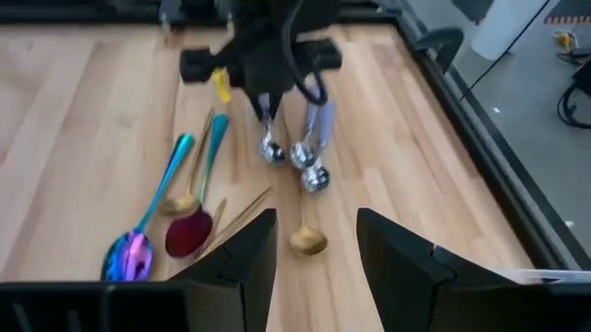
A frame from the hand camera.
Centering the tool tip on the iridescent utensil at (189,230) calls for a sideways translation of 0.11 m to the left.
The gap from the gripper tips to the lilac handle at (325,138) is around 0.29 m.
In the tool frame, the up-or-down offset from the tool line to the iridescent utensil at (189,230) is 0.10 m down.
